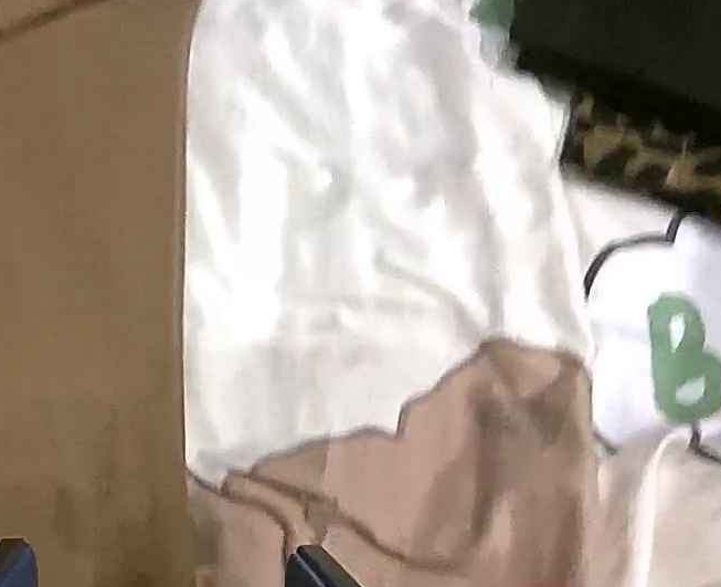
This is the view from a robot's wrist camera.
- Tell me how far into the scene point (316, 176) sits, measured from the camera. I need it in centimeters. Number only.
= 33.6
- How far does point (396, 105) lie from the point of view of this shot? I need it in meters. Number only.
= 0.345
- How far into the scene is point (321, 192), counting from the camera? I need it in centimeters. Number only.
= 33.2
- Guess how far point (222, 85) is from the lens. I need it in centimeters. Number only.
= 36.8
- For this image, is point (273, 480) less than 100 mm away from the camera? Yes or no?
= no
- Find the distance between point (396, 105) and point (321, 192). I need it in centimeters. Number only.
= 5.2
